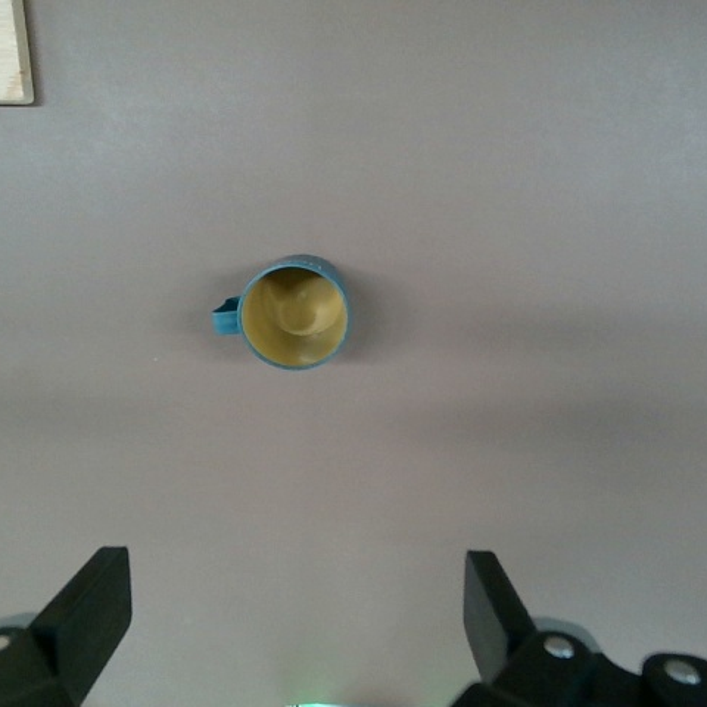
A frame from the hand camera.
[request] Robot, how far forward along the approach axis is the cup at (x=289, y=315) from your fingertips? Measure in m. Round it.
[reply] 0.36
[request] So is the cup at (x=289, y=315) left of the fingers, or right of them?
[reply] left
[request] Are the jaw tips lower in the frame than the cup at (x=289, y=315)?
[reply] yes
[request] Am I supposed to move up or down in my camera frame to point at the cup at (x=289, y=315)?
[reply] up
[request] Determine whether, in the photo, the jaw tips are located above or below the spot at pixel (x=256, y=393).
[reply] below
